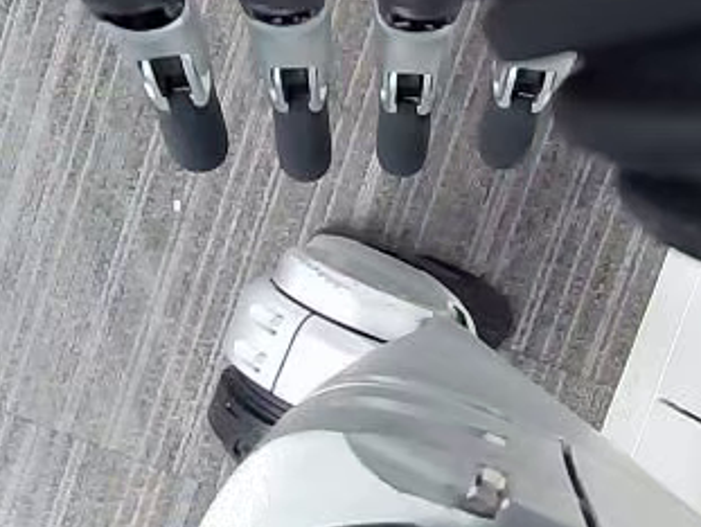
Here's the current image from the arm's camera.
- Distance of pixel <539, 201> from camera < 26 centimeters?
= No
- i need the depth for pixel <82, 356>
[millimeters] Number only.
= 676
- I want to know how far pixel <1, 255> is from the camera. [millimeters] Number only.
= 668
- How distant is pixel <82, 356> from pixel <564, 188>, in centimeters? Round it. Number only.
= 47
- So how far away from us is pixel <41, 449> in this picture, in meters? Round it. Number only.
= 0.70
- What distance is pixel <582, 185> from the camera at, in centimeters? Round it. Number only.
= 60
